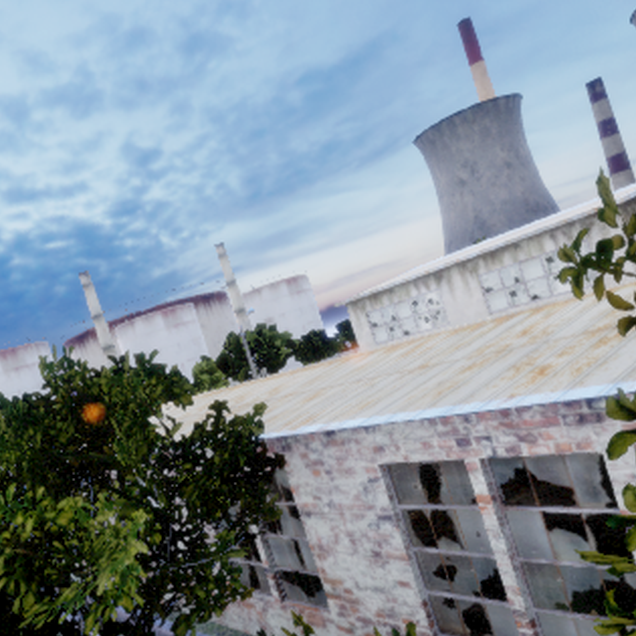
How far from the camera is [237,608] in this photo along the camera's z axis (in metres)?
15.7

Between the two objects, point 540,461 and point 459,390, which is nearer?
point 459,390

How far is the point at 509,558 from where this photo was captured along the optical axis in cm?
960

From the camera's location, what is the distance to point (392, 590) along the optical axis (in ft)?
37.6

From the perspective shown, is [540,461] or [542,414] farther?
[540,461]

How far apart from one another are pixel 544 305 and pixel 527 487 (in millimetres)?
8433

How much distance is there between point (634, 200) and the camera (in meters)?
31.6

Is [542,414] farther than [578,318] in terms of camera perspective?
No

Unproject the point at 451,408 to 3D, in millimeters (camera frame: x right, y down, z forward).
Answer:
(1866, 1391, 9785)

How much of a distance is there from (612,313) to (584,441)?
156 inches

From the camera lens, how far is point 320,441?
12014 mm

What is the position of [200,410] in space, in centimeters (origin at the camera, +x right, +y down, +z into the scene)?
(-395, 318, 2099)

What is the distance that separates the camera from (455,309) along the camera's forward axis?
36712 millimetres

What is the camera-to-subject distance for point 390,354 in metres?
16.8

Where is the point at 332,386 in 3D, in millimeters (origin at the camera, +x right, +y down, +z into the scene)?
(257, 1724, 15584)

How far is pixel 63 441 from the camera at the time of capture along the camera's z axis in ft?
29.7

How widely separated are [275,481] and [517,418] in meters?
10.8

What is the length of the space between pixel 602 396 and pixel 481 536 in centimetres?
701

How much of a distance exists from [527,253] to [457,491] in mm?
21498

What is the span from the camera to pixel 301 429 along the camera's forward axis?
484 inches

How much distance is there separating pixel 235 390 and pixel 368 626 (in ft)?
38.3

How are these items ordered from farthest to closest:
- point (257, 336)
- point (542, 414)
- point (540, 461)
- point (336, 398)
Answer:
point (257, 336) → point (540, 461) → point (336, 398) → point (542, 414)

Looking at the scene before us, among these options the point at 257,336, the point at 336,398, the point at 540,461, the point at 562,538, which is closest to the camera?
the point at 336,398
